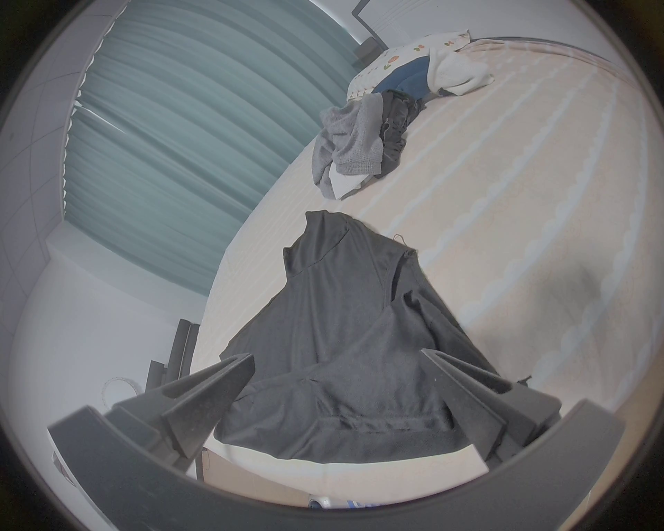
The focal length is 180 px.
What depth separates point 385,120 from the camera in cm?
29.6

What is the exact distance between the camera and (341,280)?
260mm

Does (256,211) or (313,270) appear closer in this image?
(313,270)

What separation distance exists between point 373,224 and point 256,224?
834 millimetres

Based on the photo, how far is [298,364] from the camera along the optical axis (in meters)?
0.243

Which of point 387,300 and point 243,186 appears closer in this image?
point 387,300

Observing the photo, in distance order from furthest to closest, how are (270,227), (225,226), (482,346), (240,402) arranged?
(225,226)
(270,227)
(240,402)
(482,346)

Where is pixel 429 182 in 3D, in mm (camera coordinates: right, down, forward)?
(140, -119, 224)

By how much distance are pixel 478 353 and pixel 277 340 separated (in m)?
0.300

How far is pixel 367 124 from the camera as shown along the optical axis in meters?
0.264

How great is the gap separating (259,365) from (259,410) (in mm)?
85

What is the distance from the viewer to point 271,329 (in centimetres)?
33.6

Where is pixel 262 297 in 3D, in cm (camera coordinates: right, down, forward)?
(-18.0, 8.1, 44.3)

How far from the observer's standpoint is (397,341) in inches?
6.33

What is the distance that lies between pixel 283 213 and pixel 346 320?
53.1 cm

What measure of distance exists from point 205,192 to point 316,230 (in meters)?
1.626

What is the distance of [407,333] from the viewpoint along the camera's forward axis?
0.512 feet

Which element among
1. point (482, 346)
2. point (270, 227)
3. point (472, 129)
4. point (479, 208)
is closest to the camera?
point (482, 346)

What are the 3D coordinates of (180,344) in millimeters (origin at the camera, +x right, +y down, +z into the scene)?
(-1870, 977, 1688)

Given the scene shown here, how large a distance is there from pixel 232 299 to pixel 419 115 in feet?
2.733

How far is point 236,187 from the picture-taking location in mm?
1414

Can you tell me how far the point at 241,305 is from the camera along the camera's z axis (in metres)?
0.542

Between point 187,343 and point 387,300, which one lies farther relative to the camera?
point 187,343
